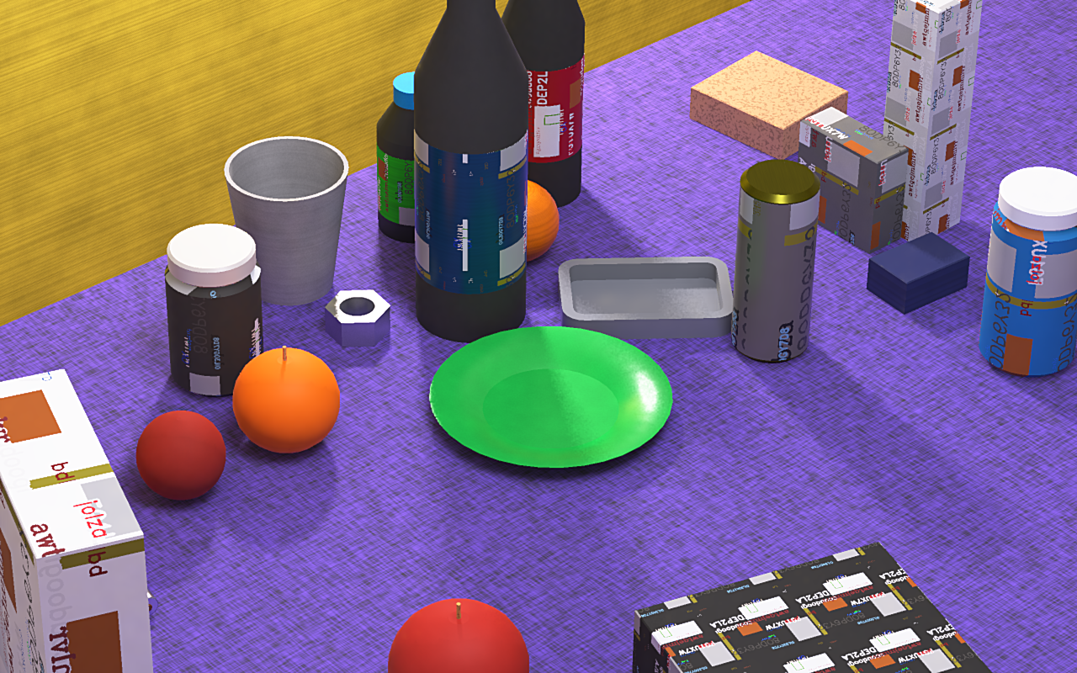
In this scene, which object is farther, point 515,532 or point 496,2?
point 496,2

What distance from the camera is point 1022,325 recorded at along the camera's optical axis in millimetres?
2149

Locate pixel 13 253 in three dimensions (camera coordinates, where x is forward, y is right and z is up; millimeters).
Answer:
(2579, -419, 66)

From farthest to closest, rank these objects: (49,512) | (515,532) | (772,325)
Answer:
1. (772,325)
2. (515,532)
3. (49,512)

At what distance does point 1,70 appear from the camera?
248.7cm

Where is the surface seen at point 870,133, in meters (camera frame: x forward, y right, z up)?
(2.290, 0.235, 0.144)

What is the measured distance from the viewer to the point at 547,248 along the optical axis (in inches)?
89.48

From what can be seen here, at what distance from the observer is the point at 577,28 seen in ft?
7.468

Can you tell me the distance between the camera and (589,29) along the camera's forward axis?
293.0cm

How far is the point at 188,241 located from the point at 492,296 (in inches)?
8.38

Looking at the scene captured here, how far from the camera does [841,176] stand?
229.1cm

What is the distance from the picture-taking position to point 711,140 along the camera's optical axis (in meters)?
2.427

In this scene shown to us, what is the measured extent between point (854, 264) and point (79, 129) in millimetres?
660

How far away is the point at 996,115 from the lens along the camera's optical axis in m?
2.463

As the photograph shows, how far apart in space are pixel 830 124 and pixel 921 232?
101 mm

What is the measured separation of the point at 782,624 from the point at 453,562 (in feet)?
0.793

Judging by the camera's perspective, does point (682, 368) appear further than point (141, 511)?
Yes
